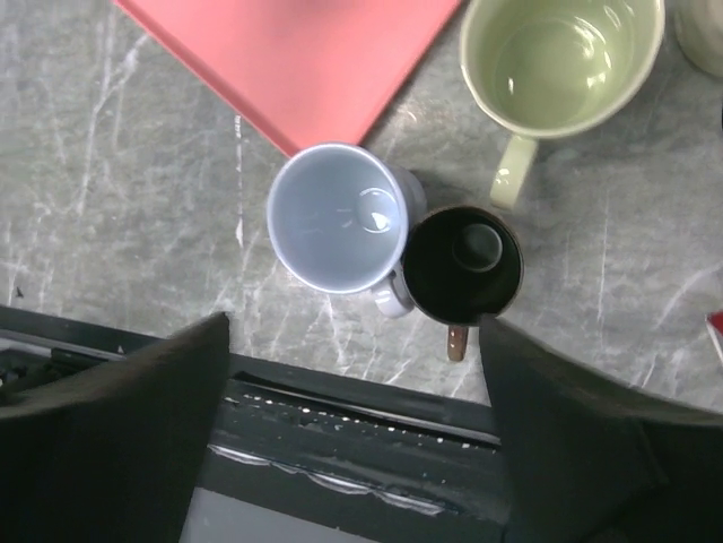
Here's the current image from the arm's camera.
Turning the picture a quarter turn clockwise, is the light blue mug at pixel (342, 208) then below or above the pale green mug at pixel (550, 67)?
above
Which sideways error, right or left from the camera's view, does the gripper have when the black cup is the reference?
left
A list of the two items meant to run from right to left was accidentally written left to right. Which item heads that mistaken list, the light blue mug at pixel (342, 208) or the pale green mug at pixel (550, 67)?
the light blue mug
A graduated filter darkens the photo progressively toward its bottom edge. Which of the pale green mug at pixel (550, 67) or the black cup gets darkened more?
the black cup
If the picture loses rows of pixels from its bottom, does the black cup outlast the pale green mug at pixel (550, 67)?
no
